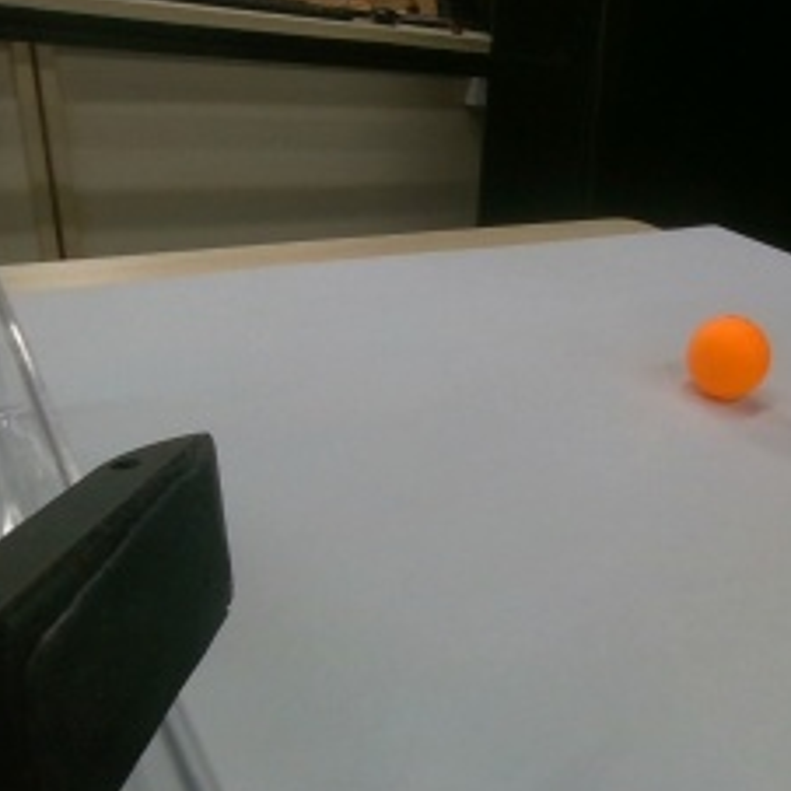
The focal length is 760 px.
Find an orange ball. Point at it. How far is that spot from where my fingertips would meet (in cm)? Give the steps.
Where the fingertips would meet: at (572, 463), depth ≈ 11.4 cm
Orange ball: at (726, 348), depth ≈ 35.6 cm
Forward = object depth - fingertip depth = 35.6 - 11.4 = 24.2 cm
Right of the fingertips ≈ 9.2 cm
Down from the fingertips ≈ -3.8 cm
Straight-line distance = √(forward² + right² + down²) = √(24.2² + 9.2² + (-3.8)²) = 26.2 cm
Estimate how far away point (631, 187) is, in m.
1.37
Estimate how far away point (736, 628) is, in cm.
23.4
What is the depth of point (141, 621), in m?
0.07
